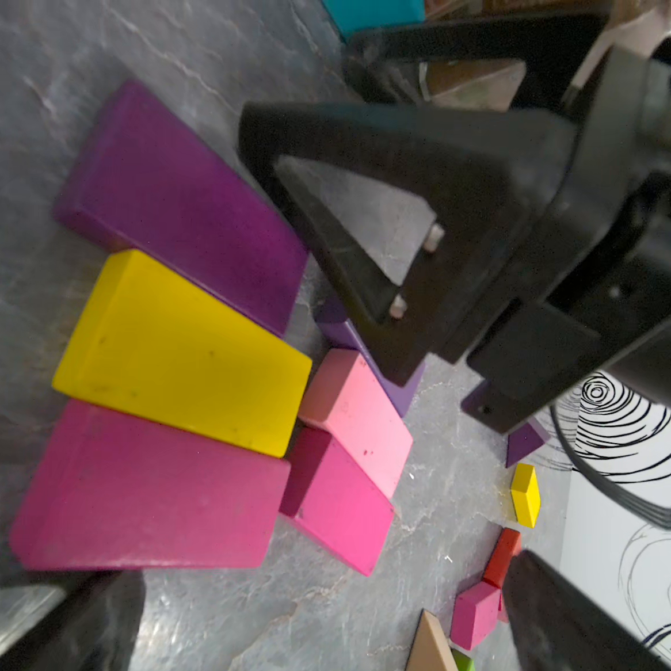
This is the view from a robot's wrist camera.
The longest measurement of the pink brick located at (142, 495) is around 62 millimeters.
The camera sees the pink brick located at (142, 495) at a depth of 83 millimeters.
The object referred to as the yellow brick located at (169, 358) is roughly 61 millimeters long.
